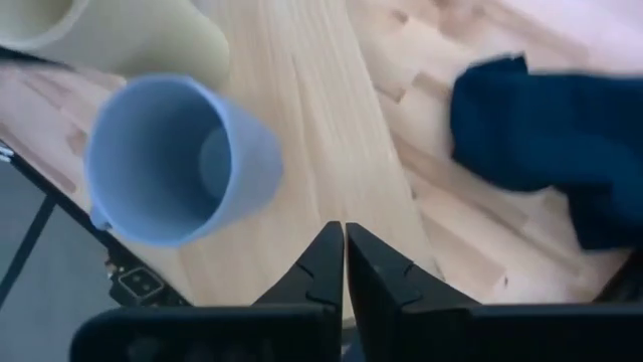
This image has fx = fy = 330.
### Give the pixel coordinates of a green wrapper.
not in the image

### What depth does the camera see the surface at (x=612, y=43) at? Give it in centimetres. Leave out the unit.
32.5

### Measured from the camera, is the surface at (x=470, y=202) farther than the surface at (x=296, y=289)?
yes

